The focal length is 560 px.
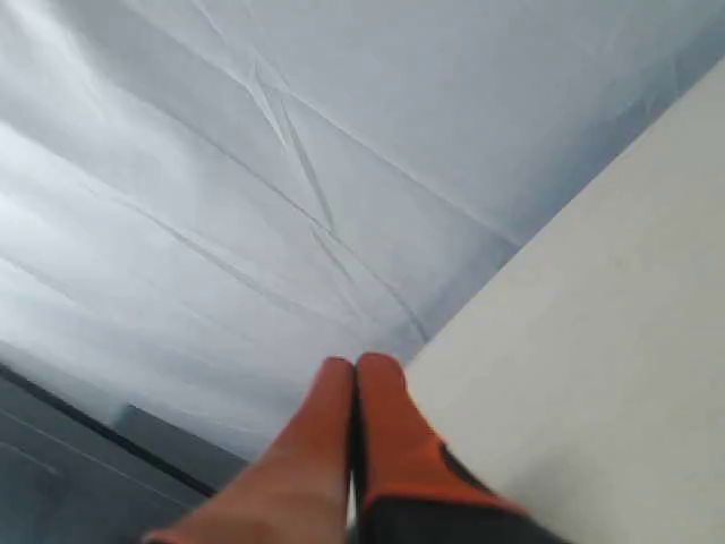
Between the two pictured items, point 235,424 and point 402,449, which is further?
point 235,424

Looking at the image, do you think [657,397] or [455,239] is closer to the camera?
[657,397]

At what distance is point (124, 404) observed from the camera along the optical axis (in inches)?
40.97

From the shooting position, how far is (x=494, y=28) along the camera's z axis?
0.631 metres

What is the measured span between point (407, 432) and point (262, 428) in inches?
39.79

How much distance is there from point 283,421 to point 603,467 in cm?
72.2

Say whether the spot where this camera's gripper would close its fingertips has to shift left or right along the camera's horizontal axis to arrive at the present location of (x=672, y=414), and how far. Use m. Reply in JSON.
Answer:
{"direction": "right", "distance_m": 0.196}

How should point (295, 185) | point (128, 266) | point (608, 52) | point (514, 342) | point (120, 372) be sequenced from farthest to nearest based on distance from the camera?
1. point (120, 372)
2. point (128, 266)
3. point (295, 185)
4. point (608, 52)
5. point (514, 342)

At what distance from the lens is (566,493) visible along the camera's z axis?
389mm

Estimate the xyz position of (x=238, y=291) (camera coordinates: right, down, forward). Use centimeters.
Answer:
(-18.9, 6.7, 86.4)

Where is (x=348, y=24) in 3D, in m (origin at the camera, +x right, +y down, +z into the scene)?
(-0.014, -0.257, 0.644)

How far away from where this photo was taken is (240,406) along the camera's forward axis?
1004 millimetres

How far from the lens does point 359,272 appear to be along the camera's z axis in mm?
819

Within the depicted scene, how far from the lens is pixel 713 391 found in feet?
1.109

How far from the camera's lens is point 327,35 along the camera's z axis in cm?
65.3

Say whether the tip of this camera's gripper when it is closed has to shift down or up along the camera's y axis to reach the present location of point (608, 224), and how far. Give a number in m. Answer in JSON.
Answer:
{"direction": "up", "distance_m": 0.055}

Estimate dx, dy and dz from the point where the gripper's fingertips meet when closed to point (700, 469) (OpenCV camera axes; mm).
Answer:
(191, 92, 195)

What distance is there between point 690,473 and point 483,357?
0.289 m

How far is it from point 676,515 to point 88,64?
750 mm

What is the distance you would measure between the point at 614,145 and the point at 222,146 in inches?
19.52

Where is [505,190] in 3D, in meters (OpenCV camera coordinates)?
(0.189, -0.075, 0.728)

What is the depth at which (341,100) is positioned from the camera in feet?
2.265

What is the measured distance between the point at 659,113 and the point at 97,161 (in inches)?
28.55

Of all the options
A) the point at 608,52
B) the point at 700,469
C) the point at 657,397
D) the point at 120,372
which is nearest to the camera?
the point at 700,469

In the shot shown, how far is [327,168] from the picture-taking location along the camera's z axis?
0.739m

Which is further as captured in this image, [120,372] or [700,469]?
[120,372]

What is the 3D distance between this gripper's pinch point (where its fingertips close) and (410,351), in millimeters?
784
